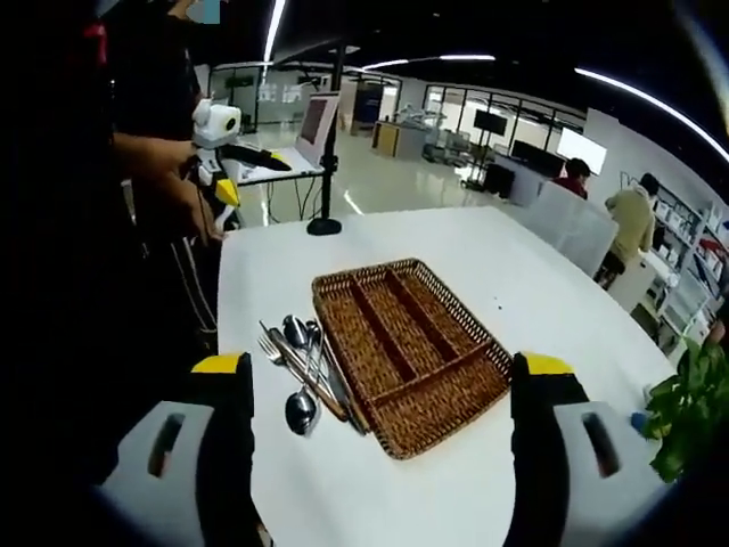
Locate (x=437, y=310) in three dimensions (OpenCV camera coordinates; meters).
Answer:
(0.127, 0.118, 0.485)

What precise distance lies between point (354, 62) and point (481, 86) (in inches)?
138.39

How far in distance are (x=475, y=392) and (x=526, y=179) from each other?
456.4 cm

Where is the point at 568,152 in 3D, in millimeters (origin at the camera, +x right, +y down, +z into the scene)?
(2371, -1265, 2081)

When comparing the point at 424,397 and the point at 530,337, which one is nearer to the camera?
the point at 424,397

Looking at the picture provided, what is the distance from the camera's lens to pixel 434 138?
5180 millimetres

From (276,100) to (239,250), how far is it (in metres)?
6.36

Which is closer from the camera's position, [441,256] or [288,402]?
[288,402]

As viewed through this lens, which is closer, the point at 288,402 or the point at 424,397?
the point at 288,402

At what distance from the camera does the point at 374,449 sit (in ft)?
0.82

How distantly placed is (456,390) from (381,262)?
358mm

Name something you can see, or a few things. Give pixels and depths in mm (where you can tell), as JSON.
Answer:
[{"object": "brown woven wicker tray", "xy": [404, 353]}, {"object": "white bench", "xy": [478, 274], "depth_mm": 625}]

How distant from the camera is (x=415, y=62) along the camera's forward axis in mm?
4895

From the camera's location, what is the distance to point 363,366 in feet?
1.18

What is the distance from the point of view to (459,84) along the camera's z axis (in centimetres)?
505.5

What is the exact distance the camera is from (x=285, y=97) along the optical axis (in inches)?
196.92

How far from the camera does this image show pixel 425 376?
12.23 inches

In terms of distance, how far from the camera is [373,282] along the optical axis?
524 mm
